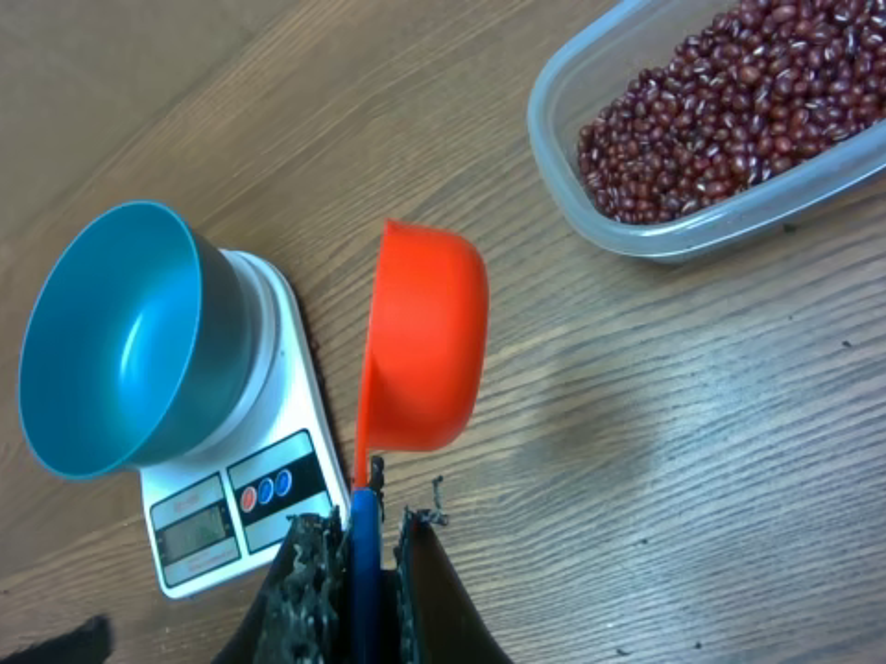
Q1. How much is the distance from the white scale near (259,476) to the blue bowl near (135,360) in centimeters? Number only.
A1. 13.6

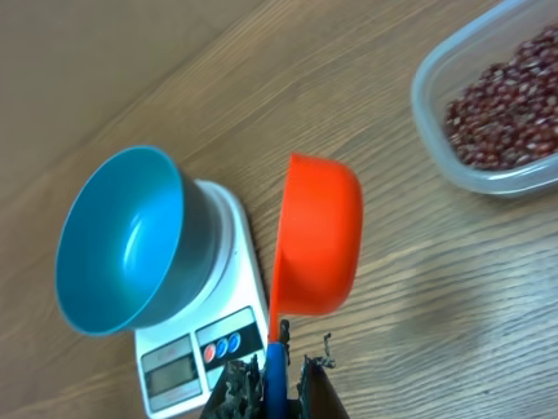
Q2. How much is the distance from the white scale near (212,334) to the blue bowl near (138,239) in centimeters? Number only.
A2. 13.6

